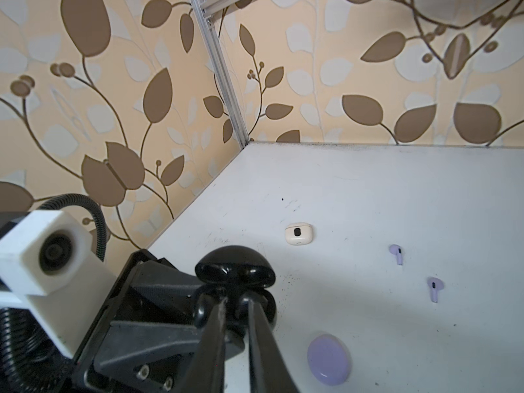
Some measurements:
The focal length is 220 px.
**Question:** Okay, so there's the lid. Is the closed lilac case at pixel (328, 359) farther from the camera than that, or closer?
**Answer:** farther

**Question:** Which lateral side of the closed lilac case at pixel (328, 359), as seen in the photo, are the fingertips on?
**Answer:** left

**Question:** Determine if the lid sits right or left of the closed lilac case at pixel (328, 359) in the picture.
**Answer:** left

**Question:** Answer up or down. In the frame, which way is the closed lilac case at pixel (328, 359) from the lid?
**Answer:** down

